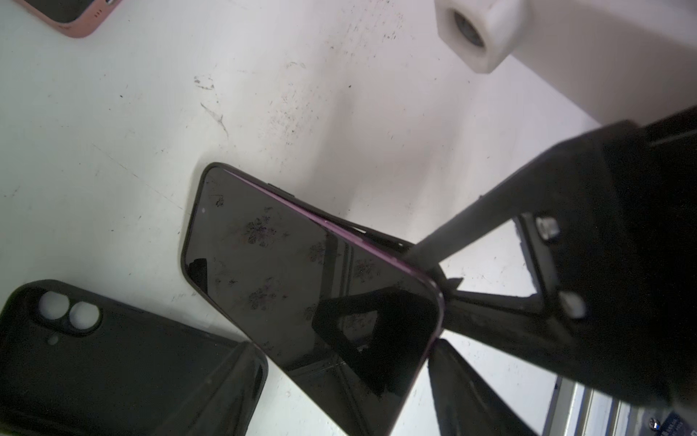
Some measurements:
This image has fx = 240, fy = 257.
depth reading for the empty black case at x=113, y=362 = 148 mm
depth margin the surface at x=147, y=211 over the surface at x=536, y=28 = 83 mm
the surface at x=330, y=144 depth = 187 mm
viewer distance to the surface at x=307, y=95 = 188 mm
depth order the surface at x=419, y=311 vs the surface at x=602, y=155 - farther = the surface at x=419, y=311
